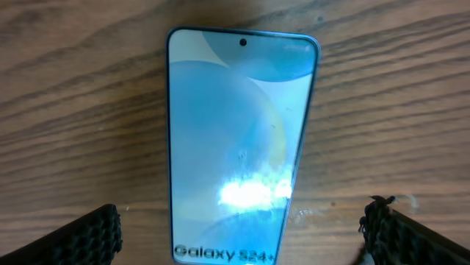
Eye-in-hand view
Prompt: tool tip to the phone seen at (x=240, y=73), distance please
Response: 6.7 cm.

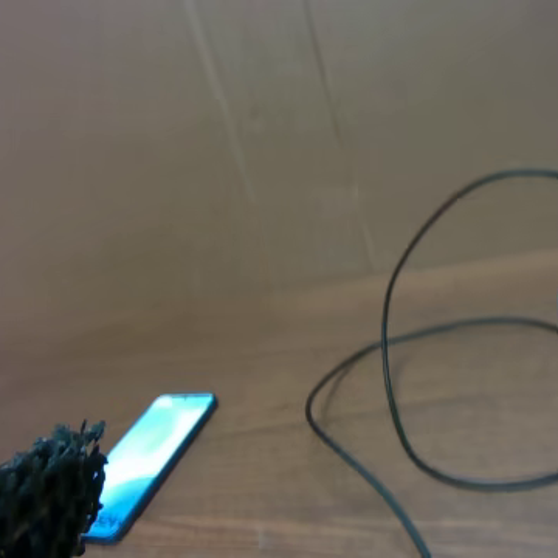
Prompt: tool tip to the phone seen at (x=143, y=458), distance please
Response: 40.4 cm.

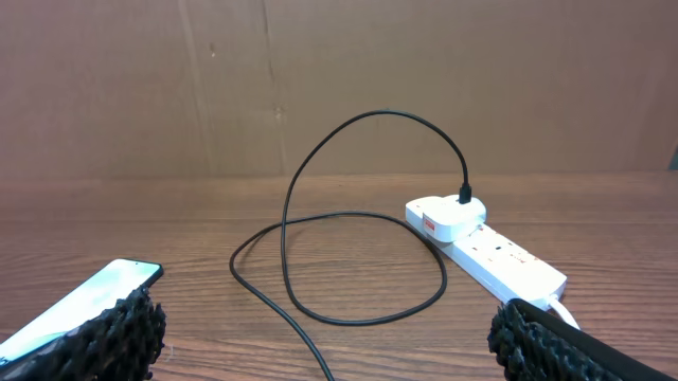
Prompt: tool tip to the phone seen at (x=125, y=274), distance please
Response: 39.2 cm.

